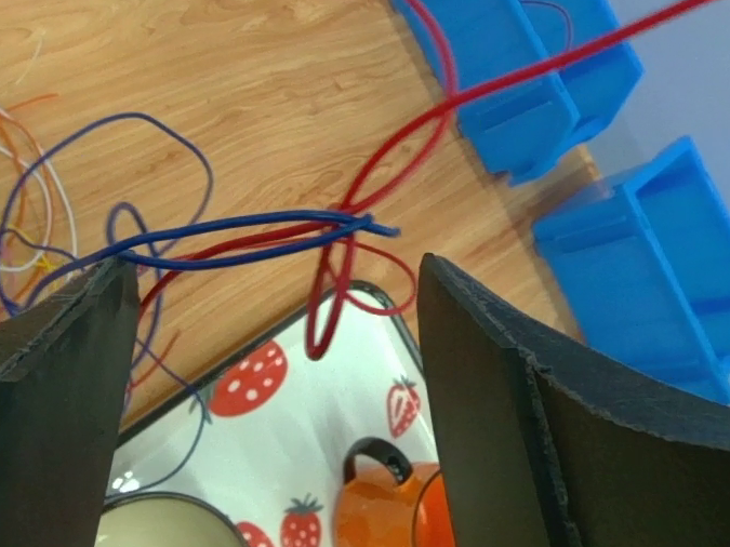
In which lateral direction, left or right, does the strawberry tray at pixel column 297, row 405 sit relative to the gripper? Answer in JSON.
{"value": "right"}
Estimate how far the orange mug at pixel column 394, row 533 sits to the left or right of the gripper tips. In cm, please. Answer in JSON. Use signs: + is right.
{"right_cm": 6.8}
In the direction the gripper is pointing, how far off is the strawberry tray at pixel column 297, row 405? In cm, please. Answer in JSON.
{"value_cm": 11.3}
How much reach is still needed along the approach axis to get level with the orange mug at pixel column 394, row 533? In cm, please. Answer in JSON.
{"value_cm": 2.8}
